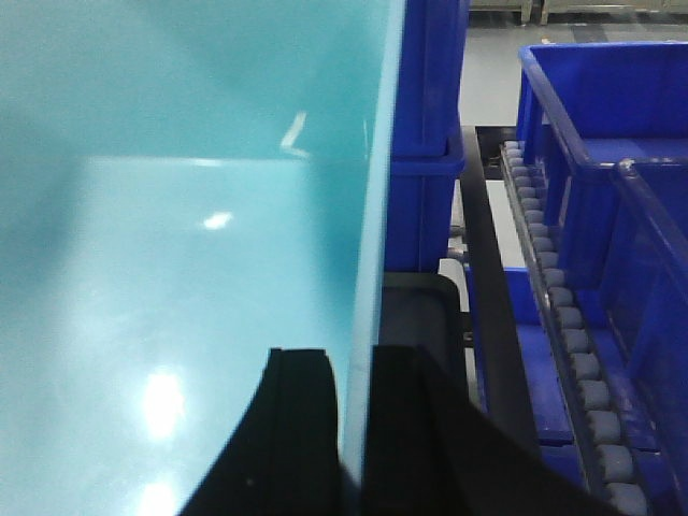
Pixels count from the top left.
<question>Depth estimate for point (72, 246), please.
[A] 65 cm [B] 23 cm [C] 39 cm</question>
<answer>B</answer>
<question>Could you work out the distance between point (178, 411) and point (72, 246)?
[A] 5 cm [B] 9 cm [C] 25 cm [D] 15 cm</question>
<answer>B</answer>
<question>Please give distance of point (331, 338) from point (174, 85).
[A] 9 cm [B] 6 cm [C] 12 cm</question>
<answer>C</answer>
